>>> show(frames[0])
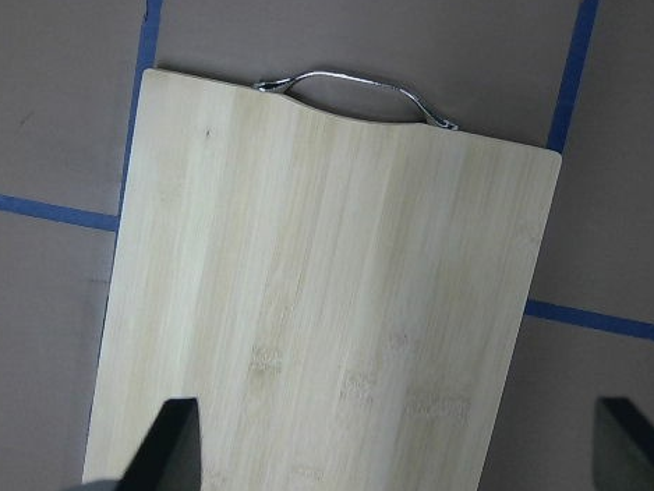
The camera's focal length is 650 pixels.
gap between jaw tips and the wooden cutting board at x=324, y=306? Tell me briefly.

Estimated at 221 mm.

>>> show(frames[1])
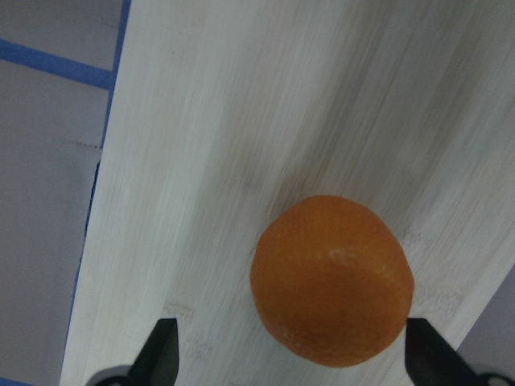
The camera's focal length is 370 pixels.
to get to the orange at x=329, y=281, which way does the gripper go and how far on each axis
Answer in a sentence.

Go 14 mm to the right, 26 mm up and 14 mm back.

